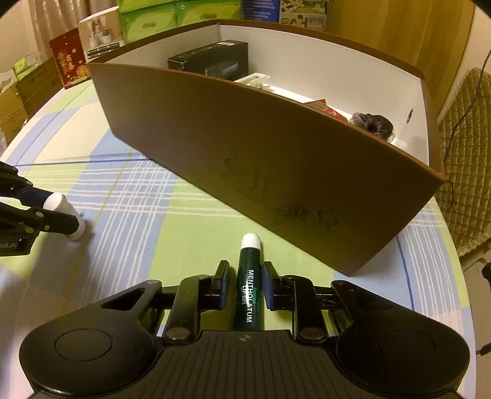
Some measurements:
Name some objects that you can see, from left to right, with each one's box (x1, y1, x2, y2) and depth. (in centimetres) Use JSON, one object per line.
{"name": "white plastic object", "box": [43, 192, 85, 241], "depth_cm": 15.0}
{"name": "brown box", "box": [90, 20, 444, 274], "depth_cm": 11.4}
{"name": "black box", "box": [168, 40, 249, 81], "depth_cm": 28.3}
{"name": "white plastic object", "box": [234, 73, 270, 89], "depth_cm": 29.7}
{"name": "red packet", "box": [303, 99, 348, 122], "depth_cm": 27.0}

